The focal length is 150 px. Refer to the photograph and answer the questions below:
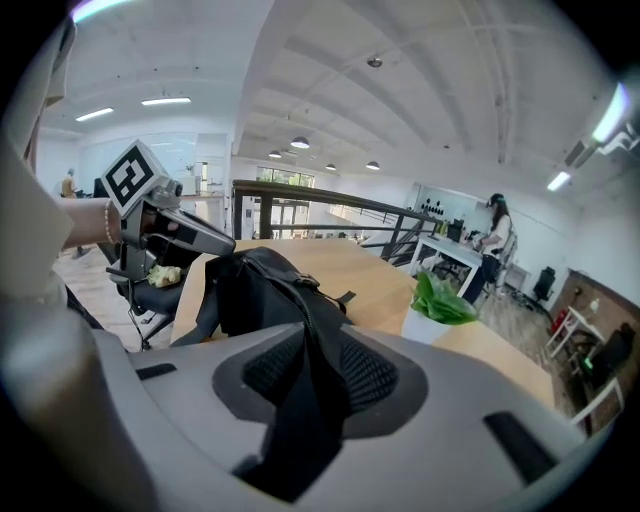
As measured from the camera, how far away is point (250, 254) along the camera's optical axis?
0.21 m

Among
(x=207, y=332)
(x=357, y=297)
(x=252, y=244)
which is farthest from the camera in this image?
(x=252, y=244)

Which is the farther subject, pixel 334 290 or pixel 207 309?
pixel 334 290

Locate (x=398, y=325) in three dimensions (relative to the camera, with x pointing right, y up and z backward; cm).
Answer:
(19.5, -18.8, -33.5)

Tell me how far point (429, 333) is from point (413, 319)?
43 millimetres

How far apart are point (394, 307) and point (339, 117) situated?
5.67m

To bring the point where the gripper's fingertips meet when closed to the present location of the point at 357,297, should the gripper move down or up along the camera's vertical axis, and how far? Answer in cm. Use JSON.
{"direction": "down", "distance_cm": 8.1}

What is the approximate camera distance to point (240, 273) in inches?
7.88

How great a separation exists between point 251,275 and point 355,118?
5.82 meters

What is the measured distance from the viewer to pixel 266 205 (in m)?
0.76

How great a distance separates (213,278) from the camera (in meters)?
0.23

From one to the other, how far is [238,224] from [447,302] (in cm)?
86.7

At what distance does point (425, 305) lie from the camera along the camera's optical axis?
0.23 meters

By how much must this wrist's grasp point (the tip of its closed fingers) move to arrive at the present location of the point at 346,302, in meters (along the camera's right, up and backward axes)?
(0.074, -0.084, -0.285)

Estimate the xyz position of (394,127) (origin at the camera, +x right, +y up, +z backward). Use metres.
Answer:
(2.389, 4.074, -3.811)

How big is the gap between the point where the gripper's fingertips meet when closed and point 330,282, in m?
0.37

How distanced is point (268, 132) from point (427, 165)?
630.8 centimetres

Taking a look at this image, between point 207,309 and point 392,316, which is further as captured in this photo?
point 392,316

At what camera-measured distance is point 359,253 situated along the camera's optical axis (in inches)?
29.54

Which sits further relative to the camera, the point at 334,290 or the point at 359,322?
the point at 334,290

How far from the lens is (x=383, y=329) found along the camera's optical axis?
319 mm

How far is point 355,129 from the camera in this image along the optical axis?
4.42 metres

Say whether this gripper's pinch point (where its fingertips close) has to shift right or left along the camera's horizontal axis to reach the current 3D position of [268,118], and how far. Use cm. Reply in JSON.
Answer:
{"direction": "left", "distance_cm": 179.8}

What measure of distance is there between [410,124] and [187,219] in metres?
5.79

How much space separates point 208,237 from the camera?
0.16 meters

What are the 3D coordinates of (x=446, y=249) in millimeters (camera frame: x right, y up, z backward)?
(1436, 24, -1440)

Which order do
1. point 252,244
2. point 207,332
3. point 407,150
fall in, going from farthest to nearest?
point 407,150
point 252,244
point 207,332
